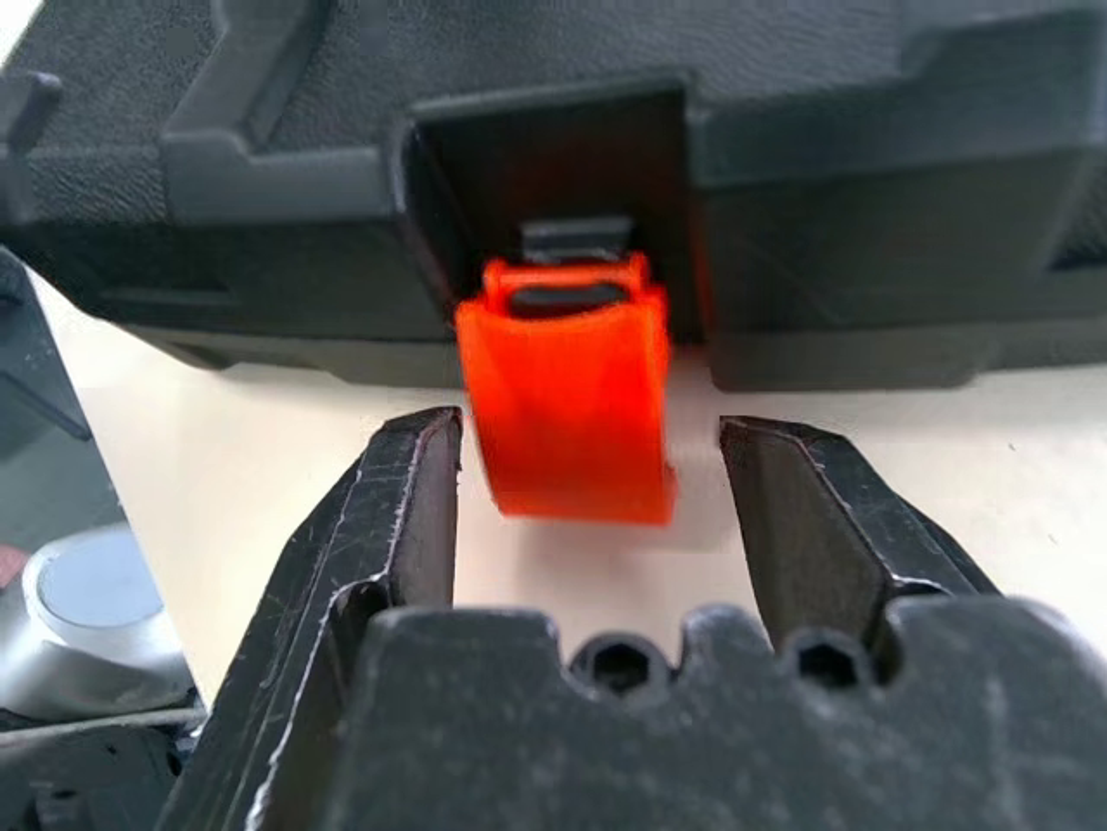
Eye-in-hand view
Width-wise, the orange latch comes in at 2.7 centimetres.
The distance from the camera to the orange latch is 9.1 centimetres.
In real life, the orange latch is about 3.9 centimetres long.
